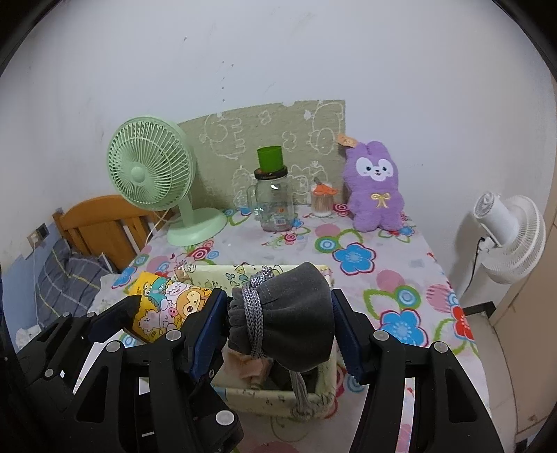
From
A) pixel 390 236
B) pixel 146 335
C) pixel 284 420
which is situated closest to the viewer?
pixel 146 335

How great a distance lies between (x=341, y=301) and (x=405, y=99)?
564mm

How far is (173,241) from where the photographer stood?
507 millimetres

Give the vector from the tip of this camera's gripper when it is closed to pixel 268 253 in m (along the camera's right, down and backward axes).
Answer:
(-0.017, -0.008, -0.306)

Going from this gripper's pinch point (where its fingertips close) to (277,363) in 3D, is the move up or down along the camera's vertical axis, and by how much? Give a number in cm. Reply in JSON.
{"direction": "down", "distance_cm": 9.7}

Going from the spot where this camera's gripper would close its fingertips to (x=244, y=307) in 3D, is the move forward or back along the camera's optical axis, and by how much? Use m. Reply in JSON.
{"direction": "back", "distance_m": 0.032}

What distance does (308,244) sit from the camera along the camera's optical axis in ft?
1.441

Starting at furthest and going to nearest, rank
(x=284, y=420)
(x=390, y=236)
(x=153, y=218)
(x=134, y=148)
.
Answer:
(x=153, y=218) → (x=390, y=236) → (x=134, y=148) → (x=284, y=420)

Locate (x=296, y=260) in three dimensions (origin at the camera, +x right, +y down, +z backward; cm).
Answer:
(3.7, 4.1, -40.3)

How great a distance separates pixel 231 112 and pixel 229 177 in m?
0.185

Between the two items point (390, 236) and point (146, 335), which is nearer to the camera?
point (146, 335)

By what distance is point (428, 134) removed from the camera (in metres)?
0.423

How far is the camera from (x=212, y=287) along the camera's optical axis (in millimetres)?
273

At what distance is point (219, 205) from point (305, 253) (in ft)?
1.132

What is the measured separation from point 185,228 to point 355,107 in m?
0.533

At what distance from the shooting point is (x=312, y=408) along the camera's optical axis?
123 millimetres

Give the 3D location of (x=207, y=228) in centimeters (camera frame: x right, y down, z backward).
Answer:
(-17.4, -2.5, -51.7)

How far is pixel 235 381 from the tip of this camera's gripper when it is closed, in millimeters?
152

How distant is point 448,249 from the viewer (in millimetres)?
609

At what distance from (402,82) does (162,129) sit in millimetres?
562

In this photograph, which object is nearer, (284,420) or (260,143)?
(284,420)

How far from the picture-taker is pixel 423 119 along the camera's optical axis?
404 millimetres

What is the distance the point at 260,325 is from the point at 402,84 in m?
0.603

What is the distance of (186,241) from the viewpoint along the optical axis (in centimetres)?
49.5

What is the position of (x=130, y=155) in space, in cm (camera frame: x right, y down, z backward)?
(-28.6, -16.2, -32.4)

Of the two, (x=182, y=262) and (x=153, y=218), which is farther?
(x=153, y=218)

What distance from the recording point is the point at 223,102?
18.16 inches
